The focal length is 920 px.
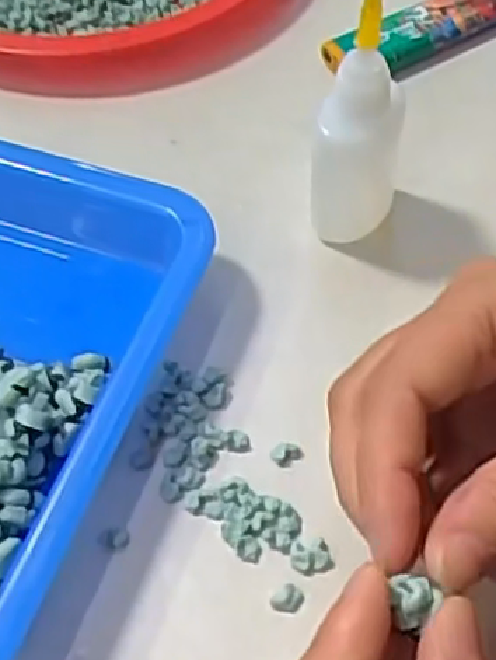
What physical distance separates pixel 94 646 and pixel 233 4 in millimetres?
228

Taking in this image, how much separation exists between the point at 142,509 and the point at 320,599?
0.053m

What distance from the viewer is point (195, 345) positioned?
282mm

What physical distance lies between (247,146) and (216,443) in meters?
0.114

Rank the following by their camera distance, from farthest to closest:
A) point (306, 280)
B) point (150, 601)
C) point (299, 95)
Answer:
point (299, 95), point (306, 280), point (150, 601)

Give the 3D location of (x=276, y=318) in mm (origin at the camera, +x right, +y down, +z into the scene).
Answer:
(9, -4, 289)

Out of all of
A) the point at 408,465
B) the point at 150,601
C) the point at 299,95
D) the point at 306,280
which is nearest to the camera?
the point at 408,465

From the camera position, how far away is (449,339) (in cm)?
20.5

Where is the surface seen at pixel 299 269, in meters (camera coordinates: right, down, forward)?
(0.017, -0.020, 0.297)

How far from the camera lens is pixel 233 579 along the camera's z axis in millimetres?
246

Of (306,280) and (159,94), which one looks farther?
(159,94)

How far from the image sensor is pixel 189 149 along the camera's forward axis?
32.5 cm

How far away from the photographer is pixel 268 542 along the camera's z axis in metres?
0.249

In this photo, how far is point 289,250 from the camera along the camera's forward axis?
0.300 m

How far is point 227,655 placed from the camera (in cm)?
23.6

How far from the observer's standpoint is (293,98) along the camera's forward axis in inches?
13.14

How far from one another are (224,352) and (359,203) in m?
0.063

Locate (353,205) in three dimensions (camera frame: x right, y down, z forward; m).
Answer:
(0.033, -0.039, 0.288)

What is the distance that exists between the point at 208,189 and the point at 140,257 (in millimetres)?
42

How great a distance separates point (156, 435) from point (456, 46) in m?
0.191

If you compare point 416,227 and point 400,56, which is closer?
point 416,227

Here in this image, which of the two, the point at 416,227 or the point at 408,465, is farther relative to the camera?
the point at 416,227

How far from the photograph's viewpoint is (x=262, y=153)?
0.321m
